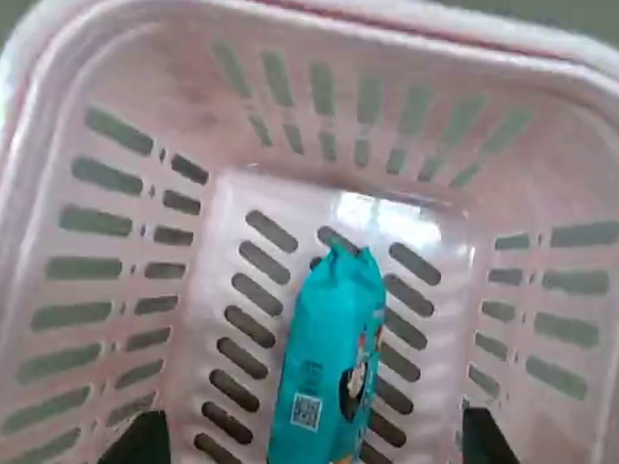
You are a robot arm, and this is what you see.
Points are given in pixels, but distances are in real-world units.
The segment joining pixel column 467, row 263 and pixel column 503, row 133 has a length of 113 mm.
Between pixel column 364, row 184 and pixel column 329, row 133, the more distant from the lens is pixel column 364, row 184.
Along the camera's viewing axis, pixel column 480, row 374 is 232 mm out.
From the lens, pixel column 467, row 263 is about 270 mm away.
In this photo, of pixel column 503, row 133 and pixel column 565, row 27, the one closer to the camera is pixel column 503, row 133.
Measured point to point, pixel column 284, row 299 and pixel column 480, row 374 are 111 mm apart.
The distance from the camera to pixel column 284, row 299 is 280 mm.
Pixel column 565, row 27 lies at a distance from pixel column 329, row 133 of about 170 mm.
